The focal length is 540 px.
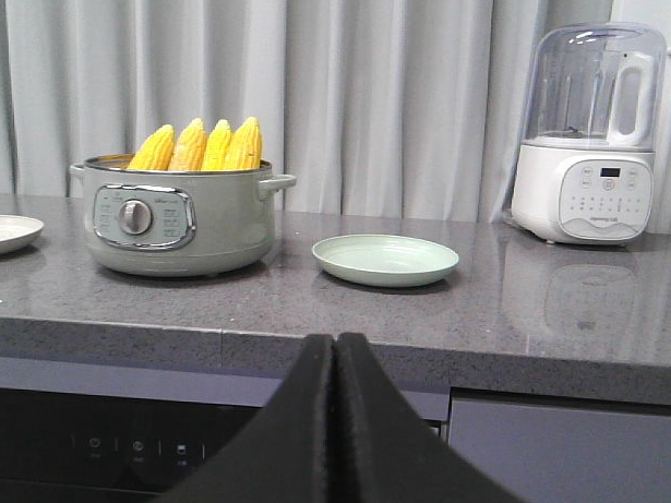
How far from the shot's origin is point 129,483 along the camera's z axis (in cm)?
59.2

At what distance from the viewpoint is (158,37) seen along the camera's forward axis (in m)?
1.072

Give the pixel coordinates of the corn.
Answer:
(201, 146)

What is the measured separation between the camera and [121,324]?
1.743 feet

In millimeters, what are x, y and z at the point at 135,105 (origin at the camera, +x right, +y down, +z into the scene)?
(-413, -303, 1127)

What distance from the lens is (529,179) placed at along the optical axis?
0.946 meters

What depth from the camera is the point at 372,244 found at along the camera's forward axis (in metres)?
0.802

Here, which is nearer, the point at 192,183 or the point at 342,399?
the point at 342,399

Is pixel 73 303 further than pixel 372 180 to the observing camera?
No

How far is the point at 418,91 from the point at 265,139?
0.318 metres

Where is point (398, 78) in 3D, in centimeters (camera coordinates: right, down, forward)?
(12.1, -33.2, 103.5)

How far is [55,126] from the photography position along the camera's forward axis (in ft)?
3.750

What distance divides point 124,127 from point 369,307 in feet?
2.586

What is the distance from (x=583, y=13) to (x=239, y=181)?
79.8 centimetres

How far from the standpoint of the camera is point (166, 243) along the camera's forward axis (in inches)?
24.10

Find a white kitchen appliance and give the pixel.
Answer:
(586, 141)

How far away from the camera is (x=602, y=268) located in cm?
79.6

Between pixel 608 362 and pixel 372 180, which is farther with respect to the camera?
pixel 372 180

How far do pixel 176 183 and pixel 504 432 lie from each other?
1.413 feet
